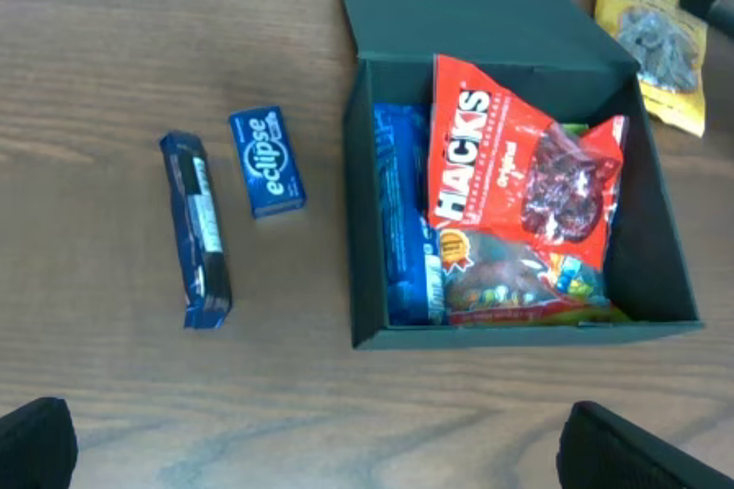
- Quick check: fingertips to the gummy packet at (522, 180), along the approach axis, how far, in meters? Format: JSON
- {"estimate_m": 0.258}
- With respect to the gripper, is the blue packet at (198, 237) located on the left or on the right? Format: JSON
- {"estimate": "left"}
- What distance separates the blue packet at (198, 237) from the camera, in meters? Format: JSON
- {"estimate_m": 0.349}
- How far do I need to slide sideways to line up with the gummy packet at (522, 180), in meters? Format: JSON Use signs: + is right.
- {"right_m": 0.137}
